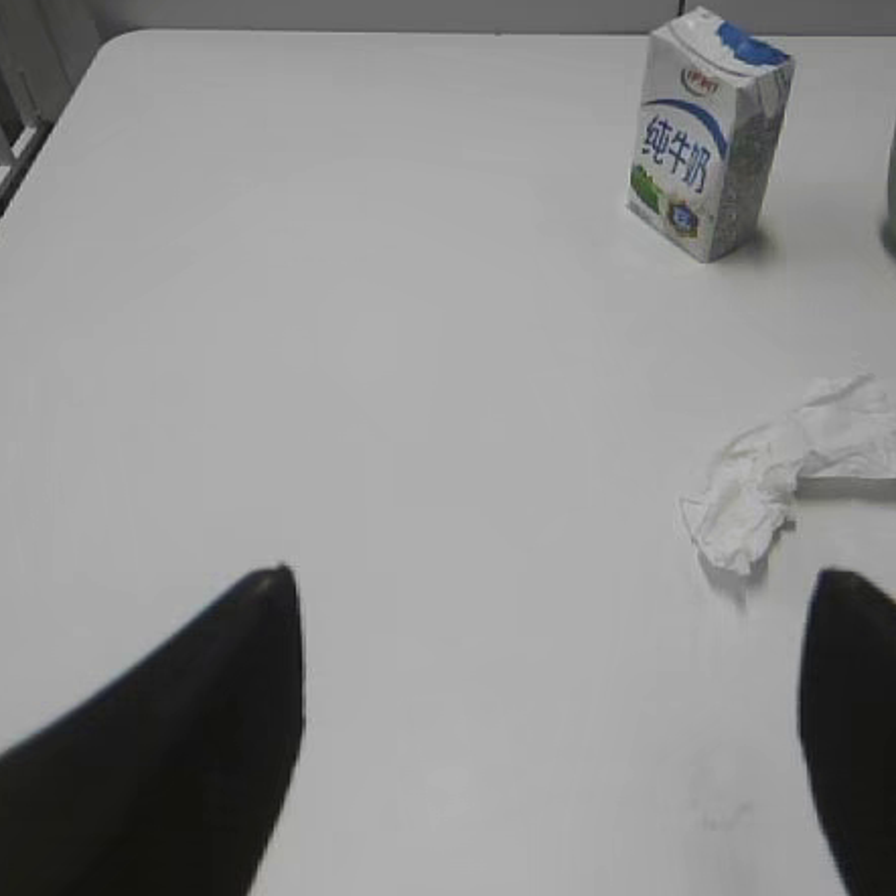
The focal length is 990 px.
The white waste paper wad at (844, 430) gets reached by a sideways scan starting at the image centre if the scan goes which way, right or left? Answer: Right.
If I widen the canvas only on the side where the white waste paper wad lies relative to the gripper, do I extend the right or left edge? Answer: Right.
